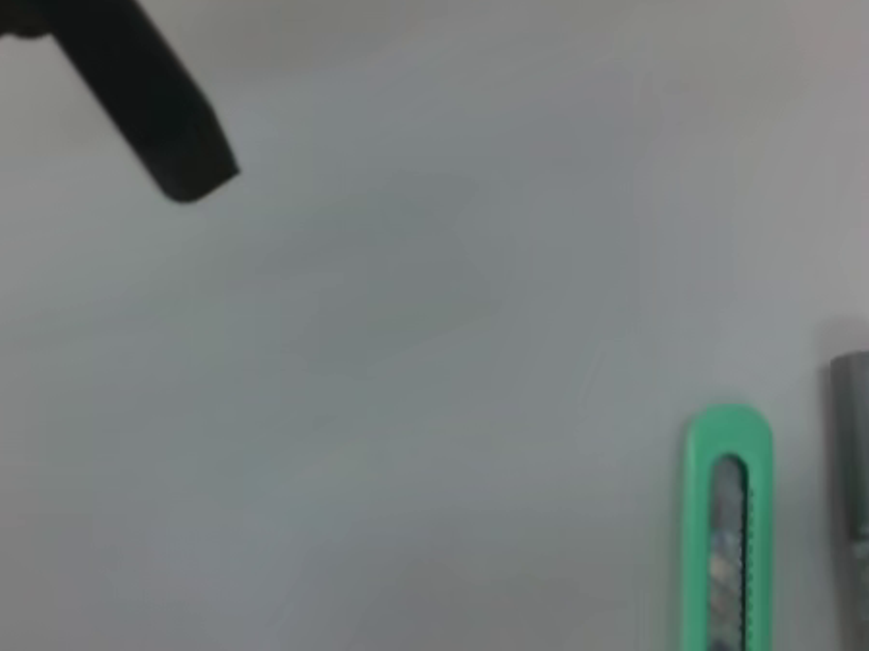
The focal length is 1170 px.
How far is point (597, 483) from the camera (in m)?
0.217
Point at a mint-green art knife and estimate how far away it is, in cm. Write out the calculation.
Position in the image: (728, 458)
Edge pixels: (682, 620), (769, 622)
Size in pixels = √((769 - 682)² + (622 - 620)²) = 87 px
Actual size ≈ 1.5 cm
Depth = focal length × actual size / size in pixels = 1170 × 1.5 / 87 = 20.2 cm
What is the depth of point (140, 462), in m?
0.226
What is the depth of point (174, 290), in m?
0.231
